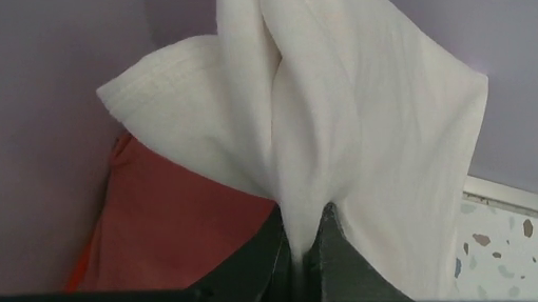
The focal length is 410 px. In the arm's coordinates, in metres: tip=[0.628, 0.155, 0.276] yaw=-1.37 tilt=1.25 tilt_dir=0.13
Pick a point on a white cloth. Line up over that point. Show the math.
White cloth: pixel (319, 100)
Going straight down, the gripper lands at: (306, 207)
Error right in the image ≈ -0.004 m
Error up in the image ≈ 0.022 m
Image right, in the arm's axes = (cos(yaw), sin(yaw)) = (cos(-1.37), sin(-1.37)) = (0.199, -0.980)
Image up, in the arm's axes = (-sin(yaw), cos(yaw)) = (0.980, 0.199)
Move = error right × image right + error up × image up = -0.004 × (0.199, -0.980) + 0.022 × (0.980, 0.199) = (0.021, 0.008) m
Target = tip + move = (0.628, 0.155) + (0.021, 0.008) = (0.649, 0.163) m
Length of the move = √(0.021² + 0.008²) = 0.022 m
Already lined up (within 0.02 m)? 0.022 ≥ 0.02, so no
